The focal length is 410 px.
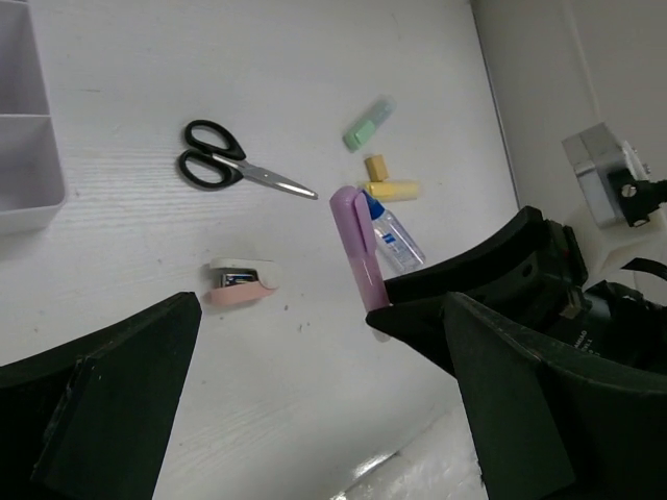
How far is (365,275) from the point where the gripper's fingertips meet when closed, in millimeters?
111

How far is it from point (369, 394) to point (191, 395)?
0.694ft

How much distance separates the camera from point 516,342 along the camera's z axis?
9.4 centimetres

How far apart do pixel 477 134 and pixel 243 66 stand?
0.46 meters

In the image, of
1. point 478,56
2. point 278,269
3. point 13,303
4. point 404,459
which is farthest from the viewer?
point 478,56

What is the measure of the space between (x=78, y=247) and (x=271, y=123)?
0.23 m

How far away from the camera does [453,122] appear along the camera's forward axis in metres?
0.68

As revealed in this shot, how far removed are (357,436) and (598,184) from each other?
1.206ft

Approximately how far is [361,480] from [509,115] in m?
0.75

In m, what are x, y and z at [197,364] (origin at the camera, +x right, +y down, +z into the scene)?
(-0.120, 0.093, 0.351)

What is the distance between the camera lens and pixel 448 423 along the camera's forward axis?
552 mm

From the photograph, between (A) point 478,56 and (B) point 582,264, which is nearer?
(B) point 582,264

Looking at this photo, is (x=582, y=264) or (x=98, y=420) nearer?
(x=98, y=420)

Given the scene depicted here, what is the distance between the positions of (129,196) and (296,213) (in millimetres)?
167

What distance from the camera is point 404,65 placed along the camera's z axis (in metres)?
0.61

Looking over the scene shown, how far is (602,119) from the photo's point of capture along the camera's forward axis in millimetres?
731

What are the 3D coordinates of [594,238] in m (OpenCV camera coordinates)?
(0.132, -0.009, 0.206)

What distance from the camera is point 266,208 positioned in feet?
1.37

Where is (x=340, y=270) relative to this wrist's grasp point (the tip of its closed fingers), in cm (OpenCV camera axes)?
(1.0, 0.0, 32.2)

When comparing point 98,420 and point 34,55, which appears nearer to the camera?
point 98,420

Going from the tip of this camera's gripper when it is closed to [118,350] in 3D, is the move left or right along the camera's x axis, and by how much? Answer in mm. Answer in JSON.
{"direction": "left", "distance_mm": 46}

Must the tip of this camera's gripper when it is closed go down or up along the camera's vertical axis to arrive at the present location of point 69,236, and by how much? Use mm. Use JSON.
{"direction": "up", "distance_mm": 30}

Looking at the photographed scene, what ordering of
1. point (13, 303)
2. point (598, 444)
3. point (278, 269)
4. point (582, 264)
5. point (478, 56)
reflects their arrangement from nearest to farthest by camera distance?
point (598, 444)
point (582, 264)
point (13, 303)
point (278, 269)
point (478, 56)

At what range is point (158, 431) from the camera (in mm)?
117

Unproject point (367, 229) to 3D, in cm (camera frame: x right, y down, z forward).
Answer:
(1.9, -1.6, 24.9)

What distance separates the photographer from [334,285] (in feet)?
1.51

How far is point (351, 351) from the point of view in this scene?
1.526ft
